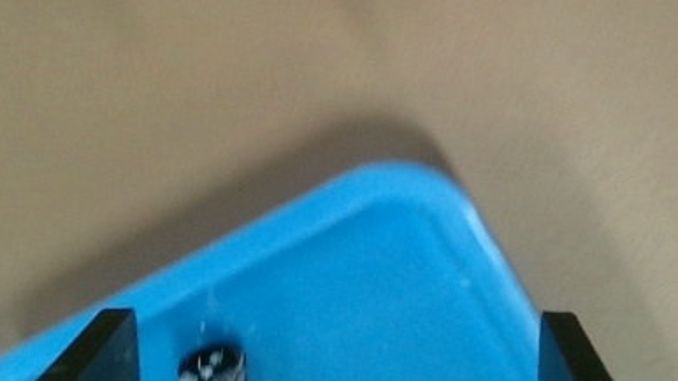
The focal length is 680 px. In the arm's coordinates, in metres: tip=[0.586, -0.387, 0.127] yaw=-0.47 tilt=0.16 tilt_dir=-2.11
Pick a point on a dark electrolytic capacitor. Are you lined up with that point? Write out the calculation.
Dark electrolytic capacitor: at (213, 373)
Where the gripper would land: (356, 193)
Gap right in the picture ≈ -0.068 m
Gap up in the picture ≈ -0.095 m
Picture right, in the arm's axes = (cos(yaw), sin(yaw)) = (cos(-0.47), sin(-0.47)) = (0.892, -0.453)
Picture up, in the arm's axes = (-sin(yaw), cos(yaw)) = (0.453, 0.892)
Move = gap right * picture right + gap up * picture up = -0.068 * (0.892, -0.453) + (-0.095) * (0.453, 0.892) = (-0.104, -0.054) m
Goal = tip + move = (0.586, -0.387) + (-0.104, -0.054) = (0.482, -0.441) m
Length of the move = sqrt((-0.104)^2 + (-0.054)^2) = 0.117 m
Lined up (within 0.02 m)? 0.117 >= 0.02, so no
